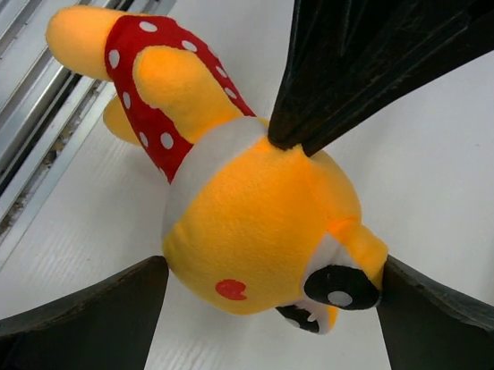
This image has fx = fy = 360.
Measured left/right from the fingertips, the yellow toy seen at (257, 246) sits 3 millimeters left.
